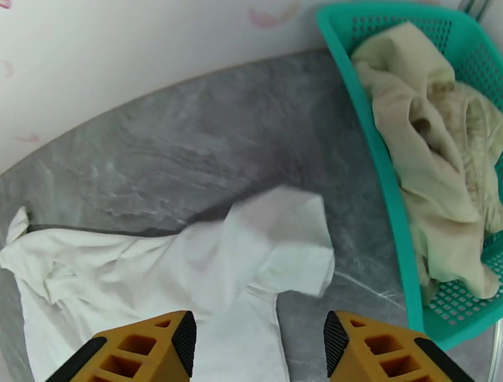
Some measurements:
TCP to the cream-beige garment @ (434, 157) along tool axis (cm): 9
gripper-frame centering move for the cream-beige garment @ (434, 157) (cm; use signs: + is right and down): [12, -4]
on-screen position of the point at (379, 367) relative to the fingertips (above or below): below
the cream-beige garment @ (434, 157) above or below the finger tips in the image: above
